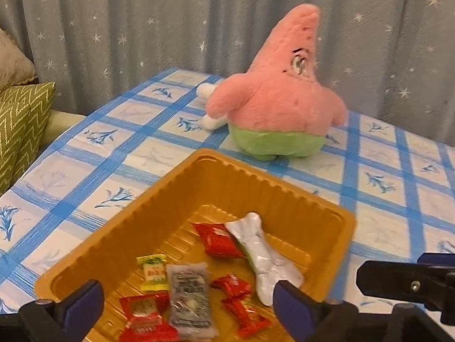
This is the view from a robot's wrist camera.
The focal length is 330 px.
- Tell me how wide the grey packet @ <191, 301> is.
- 3.8 cm
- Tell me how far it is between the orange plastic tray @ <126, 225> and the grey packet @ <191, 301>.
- 9.9 cm
